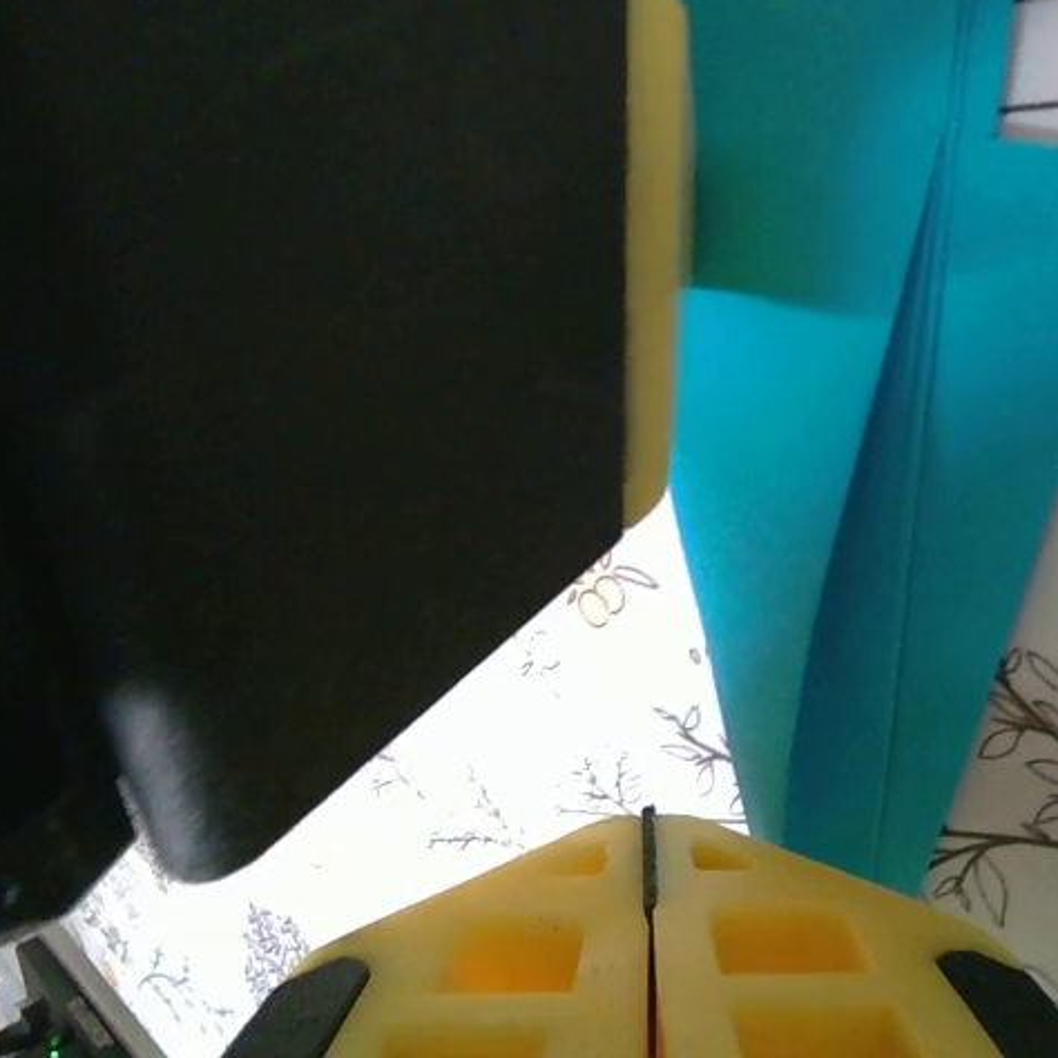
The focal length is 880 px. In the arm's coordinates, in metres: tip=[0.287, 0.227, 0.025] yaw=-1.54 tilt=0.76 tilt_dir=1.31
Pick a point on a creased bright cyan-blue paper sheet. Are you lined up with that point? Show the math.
Creased bright cyan-blue paper sheet: at (882, 639)
Where the gripper would land if lowered straight down: (729, 798)
Offset right in the picture ≈ 0.019 m
Offset up in the picture ≈ 0.025 m
Picture right, in the arm's axes = (cos(yaw), sin(yaw)) = (cos(-1.54), sin(-1.54)) = (0.031, -1.000)
Picture up, in the arm's axes = (-sin(yaw), cos(yaw)) = (1.000, 0.031)
Move = offset right × picture right + offset up × picture up = 0.019 × (0.031, -1.000) + 0.025 × (1.000, 0.031) = (0.026, -0.018) m
New position = tip + move = (0.287, 0.227) + (0.026, -0.018) = (0.313, 0.209) m
Length of the move = √(0.026² + (-0.018)²) = 0.032 m
Lined up (within 0.02 m)? 0.032 ≥ 0.02, so no
